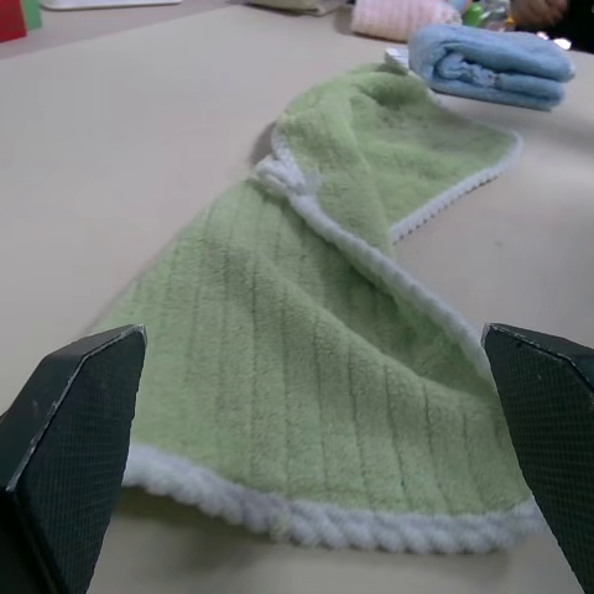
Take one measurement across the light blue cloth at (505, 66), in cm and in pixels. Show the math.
Real size ~ 16.9 cm
Opposite edges: (408, 52), (573, 77)
Apparent size = sqrt((573 - 408)**2 + (77 - 52)**2) = 167 px
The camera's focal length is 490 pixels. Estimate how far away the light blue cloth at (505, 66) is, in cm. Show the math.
Depth = focal length * real size / apparent size = 490 * 16.9 / 167 = 49.6 cm
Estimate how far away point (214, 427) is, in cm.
15.3
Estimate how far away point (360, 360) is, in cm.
17.2
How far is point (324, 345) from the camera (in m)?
0.178
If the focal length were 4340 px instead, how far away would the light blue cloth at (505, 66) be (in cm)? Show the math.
Depth = focal length * real size / apparent size = 4340 * 16.9 / 167 = 439.2 cm
